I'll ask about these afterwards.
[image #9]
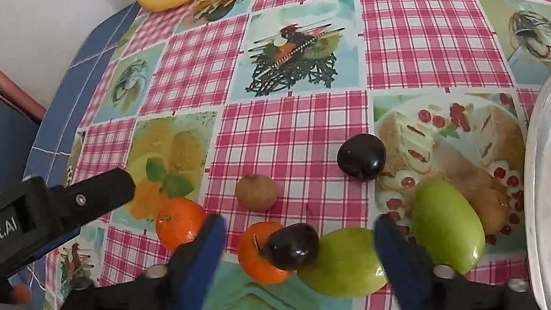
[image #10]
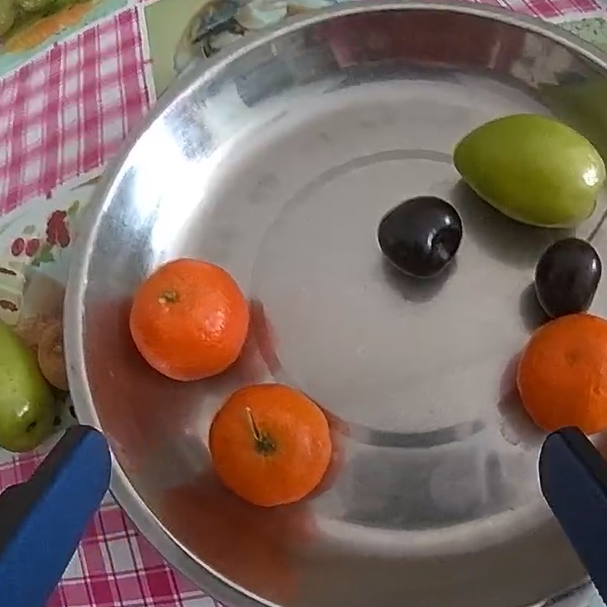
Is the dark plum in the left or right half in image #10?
right

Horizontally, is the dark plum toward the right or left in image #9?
right

